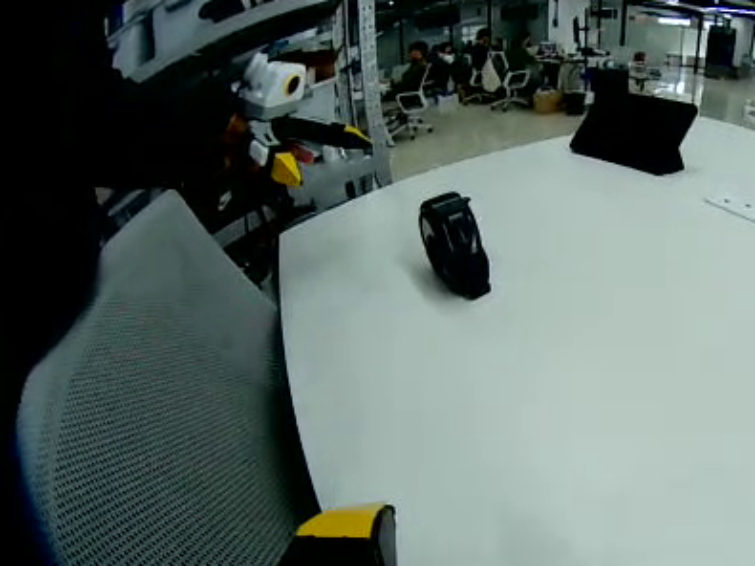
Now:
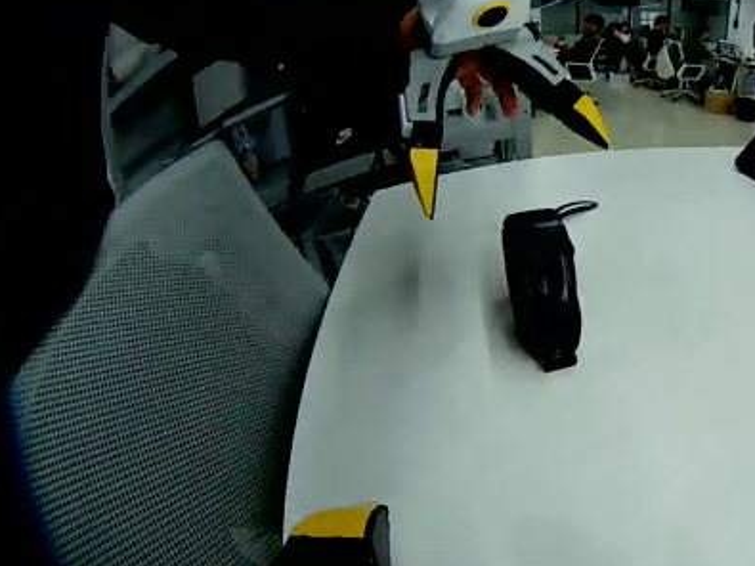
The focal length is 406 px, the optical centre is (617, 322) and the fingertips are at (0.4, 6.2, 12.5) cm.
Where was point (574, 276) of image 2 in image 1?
[478, 233]
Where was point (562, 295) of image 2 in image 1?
[473, 246]
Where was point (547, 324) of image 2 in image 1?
[465, 272]
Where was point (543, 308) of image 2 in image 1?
[461, 258]
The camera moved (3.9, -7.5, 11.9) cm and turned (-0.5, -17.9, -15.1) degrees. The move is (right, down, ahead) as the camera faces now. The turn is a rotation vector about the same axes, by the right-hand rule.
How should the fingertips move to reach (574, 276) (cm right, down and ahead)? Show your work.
Match in image 1: (478, 233)
Lens distortion: too large to triangulate
Depth ~ 26.1 cm
Right of the camera = (x - centre x) * depth / focal length = (574 - 617) * 26.1 / 406 = -2.8 cm
Down from the camera = (y - centre y) * depth / focal length = (276 - 322) * 26.1 / 406 = -3.0 cm
Offset = (right, down, depth) - fingertips = (-2.8, -3.0, 26.1) - (0.4, 6.2, 12.5) = (-3.2, -9.2, 13.6) cm
Would closing now pinch that exact spot? no
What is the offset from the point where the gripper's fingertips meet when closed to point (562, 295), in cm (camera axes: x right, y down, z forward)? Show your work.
Match in image 1: (473, 246)
Lens distortion: too large to triangulate
Depth ~ 26.0 cm
Right of the camera = (x - centre x) * depth / focal length = (562 - 617) * 26.0 / 406 = -3.5 cm
Down from the camera = (y - centre y) * depth / focal length = (295 - 322) * 26.0 / 406 = -1.7 cm
Offset = (right, down, depth) - fingertips = (-3.5, -1.7, 26.0) - (0.4, 6.2, 12.5) = (-3.9, -7.9, 13.5) cm
Would closing now pinch that exact spot? no
